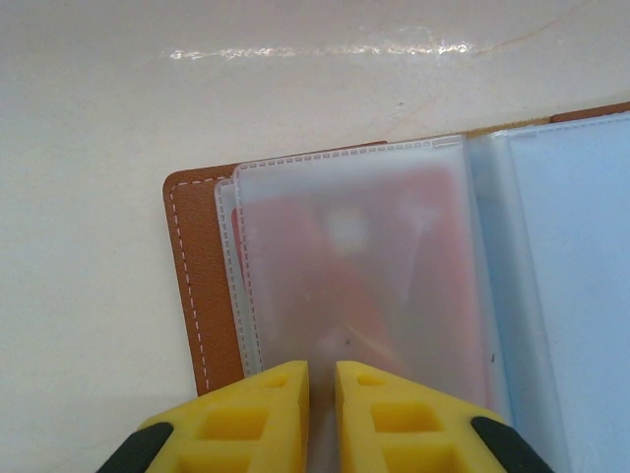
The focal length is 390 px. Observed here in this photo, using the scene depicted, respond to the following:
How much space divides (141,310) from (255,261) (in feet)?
0.12

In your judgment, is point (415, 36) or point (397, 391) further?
point (415, 36)

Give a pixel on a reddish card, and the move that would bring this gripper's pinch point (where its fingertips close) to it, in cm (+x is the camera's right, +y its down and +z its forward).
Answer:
[394, 236], offset (1.7, -3.5, -0.2)

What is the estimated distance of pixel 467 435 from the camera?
0.06m

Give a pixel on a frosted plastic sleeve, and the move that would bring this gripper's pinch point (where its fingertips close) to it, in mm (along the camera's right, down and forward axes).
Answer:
[354,266], offset (8, -28, -2)

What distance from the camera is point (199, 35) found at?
0.343 ft

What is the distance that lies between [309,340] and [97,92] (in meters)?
0.09

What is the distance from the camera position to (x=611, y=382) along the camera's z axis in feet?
0.30

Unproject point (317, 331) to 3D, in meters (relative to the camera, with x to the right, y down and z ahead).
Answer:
(0.000, 0.023, 0.092)

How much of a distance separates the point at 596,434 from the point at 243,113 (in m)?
0.12

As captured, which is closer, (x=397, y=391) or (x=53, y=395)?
(x=397, y=391)

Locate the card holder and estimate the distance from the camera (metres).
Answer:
(192, 286), 0.098 metres

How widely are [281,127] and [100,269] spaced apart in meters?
0.06

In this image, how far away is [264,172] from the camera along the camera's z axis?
0.09m

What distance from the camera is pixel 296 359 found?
0.305ft

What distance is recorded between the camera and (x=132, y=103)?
0.341 ft

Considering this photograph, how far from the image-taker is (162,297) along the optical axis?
4.03 inches

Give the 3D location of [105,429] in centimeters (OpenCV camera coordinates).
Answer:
(-5.5, 5.1, 10.1)

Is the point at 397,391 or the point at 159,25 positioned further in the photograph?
the point at 159,25

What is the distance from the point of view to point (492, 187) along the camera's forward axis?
0.307ft
